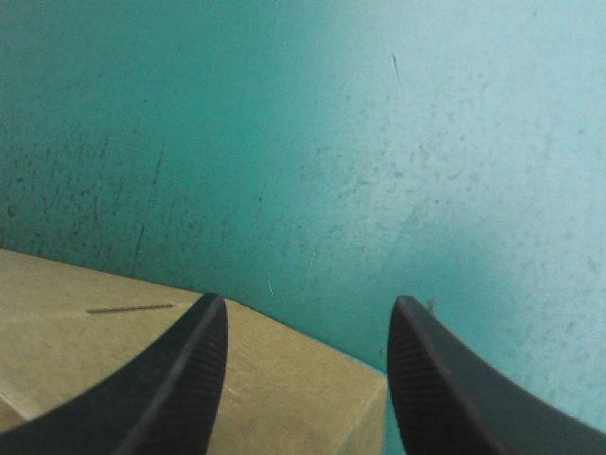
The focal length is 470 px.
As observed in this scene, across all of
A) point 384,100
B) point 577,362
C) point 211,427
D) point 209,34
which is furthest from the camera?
point 209,34

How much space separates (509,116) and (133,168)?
241 mm

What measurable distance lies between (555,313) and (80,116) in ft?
1.08

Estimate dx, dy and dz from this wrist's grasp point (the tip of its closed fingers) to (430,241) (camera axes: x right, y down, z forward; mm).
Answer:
(70, -12, 139)

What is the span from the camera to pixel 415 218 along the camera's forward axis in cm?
26.4

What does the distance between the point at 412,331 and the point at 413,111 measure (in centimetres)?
19.3

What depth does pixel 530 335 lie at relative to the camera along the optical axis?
0.24 metres

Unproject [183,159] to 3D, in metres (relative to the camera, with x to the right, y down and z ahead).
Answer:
(-0.079, -0.031, 0.314)

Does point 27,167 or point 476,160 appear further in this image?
point 27,167

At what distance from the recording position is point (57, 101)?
35.0cm

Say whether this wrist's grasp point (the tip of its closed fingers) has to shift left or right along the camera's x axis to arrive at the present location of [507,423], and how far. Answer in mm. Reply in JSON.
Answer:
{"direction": "right", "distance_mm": 28}

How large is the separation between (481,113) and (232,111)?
0.15m

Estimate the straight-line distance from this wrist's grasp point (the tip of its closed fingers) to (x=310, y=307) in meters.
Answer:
0.16

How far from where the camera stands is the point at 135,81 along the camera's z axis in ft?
1.08

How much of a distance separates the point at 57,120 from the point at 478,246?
0.30m

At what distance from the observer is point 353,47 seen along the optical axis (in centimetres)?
28.3

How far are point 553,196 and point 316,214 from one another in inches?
5.02

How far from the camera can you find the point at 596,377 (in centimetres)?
23.2

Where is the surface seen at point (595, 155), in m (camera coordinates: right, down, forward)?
(0.149, -0.025, 0.240)

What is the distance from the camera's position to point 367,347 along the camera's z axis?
0.27m

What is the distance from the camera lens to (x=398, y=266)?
26.5cm

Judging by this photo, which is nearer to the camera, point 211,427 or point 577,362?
point 211,427

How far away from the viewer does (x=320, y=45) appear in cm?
29.0

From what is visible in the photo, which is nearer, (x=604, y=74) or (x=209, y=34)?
(x=604, y=74)

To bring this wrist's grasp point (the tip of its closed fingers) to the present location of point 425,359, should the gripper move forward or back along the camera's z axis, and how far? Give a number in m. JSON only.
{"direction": "back", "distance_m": 0.032}

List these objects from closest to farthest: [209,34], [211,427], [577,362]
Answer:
1. [211,427]
2. [577,362]
3. [209,34]

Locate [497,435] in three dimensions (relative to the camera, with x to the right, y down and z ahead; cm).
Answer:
(2.7, 3.1, 6.4)
